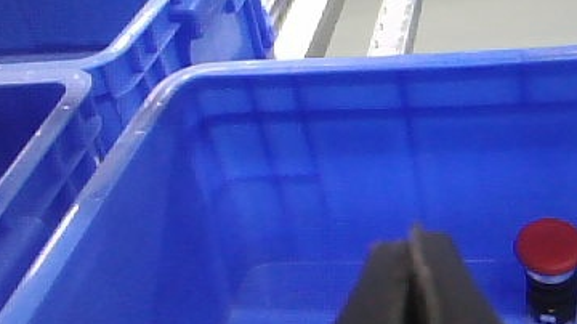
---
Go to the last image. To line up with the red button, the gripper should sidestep right.
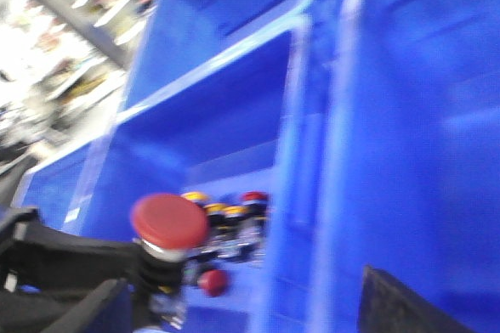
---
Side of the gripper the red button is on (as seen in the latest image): left
